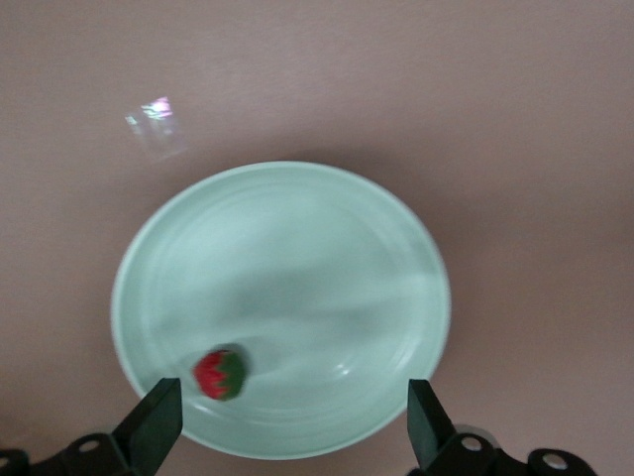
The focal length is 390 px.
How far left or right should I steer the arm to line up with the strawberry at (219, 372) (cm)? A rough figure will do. Left by 5 centimetres.
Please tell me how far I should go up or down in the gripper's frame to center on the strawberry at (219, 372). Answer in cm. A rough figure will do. Down by 2 centimetres.
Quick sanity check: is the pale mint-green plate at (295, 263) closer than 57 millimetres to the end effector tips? Nope.
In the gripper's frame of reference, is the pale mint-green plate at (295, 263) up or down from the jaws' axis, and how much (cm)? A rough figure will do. Up by 4 centimetres.
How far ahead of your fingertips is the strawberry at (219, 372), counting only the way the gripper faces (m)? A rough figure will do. Approx. 0.06 metres.
